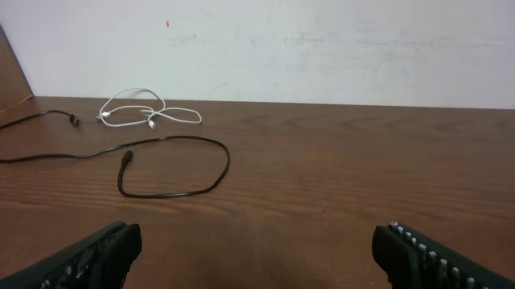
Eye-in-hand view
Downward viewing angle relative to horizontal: 32 degrees
